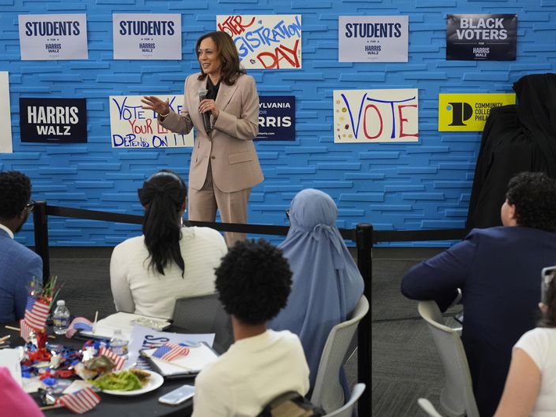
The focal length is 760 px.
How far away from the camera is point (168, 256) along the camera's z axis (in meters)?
2.80

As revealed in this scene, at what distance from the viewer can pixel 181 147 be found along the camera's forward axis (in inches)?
243

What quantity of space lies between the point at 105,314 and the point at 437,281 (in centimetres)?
278

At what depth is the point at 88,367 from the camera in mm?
2243

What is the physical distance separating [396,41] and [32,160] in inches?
123

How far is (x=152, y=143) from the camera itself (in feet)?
20.3

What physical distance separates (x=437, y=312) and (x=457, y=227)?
3574 mm

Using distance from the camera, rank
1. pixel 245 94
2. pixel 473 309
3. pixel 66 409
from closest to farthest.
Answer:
pixel 66 409 < pixel 473 309 < pixel 245 94

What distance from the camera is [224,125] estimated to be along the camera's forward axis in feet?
14.5

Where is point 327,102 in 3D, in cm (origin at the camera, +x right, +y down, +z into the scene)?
(40, -86, 615)

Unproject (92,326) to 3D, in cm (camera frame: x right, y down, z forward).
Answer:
(-65, 41, 263)

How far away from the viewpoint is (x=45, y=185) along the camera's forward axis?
6.26 meters

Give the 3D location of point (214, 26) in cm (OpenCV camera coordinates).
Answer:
(-51, -145, 607)

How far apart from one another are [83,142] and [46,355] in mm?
4041

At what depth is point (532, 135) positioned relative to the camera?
562cm

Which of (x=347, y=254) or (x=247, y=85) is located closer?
(x=347, y=254)

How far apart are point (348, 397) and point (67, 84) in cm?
426

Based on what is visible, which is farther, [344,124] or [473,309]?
[344,124]

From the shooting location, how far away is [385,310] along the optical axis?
16.8ft

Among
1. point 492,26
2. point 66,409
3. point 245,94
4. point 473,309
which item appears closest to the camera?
point 66,409

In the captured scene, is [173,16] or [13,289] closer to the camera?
[13,289]

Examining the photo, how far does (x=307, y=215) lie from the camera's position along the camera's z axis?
9.15 ft

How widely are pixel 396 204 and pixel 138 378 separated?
4308 millimetres
